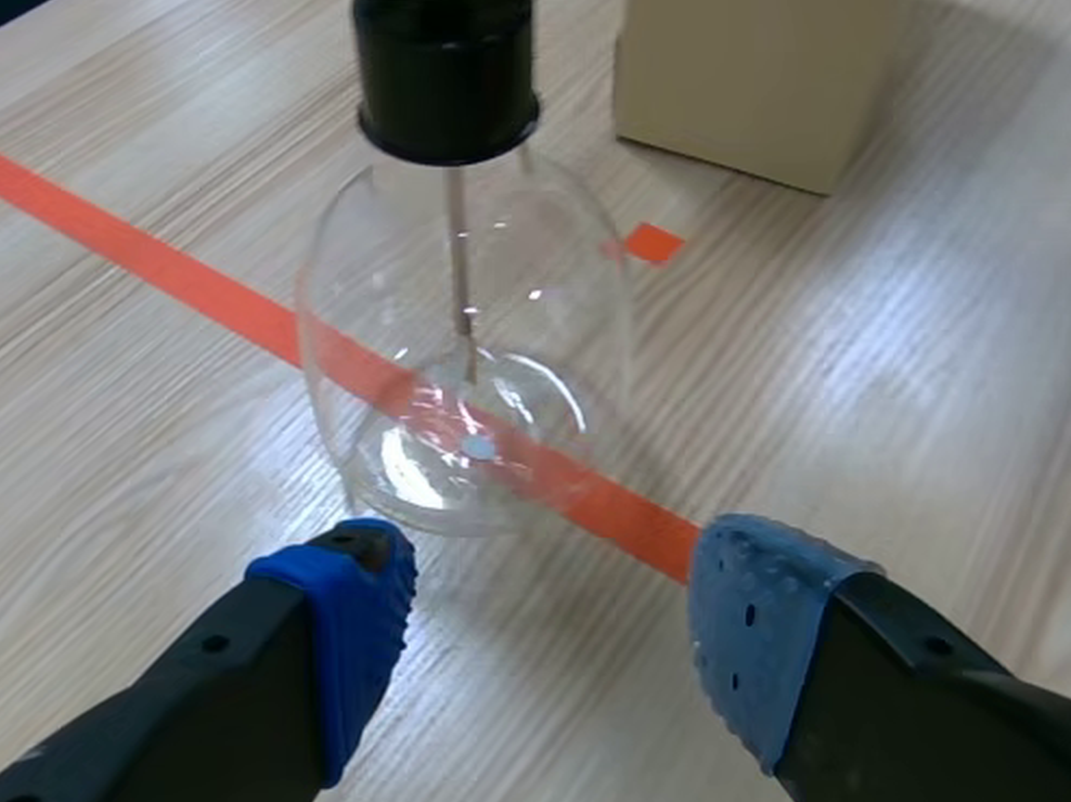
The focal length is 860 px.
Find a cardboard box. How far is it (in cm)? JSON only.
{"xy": [753, 79], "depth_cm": 31.7}
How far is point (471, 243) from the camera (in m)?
0.193
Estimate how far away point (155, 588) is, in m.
0.257
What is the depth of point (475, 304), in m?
0.200
